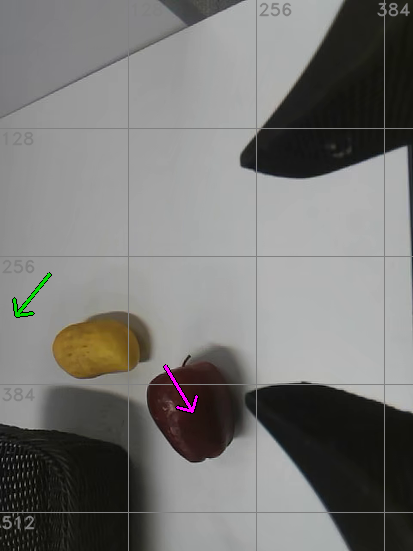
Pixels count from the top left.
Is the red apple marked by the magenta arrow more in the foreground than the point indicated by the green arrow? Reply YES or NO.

YES

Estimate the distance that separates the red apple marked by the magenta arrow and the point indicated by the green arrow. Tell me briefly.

Roughly 0.355 m.

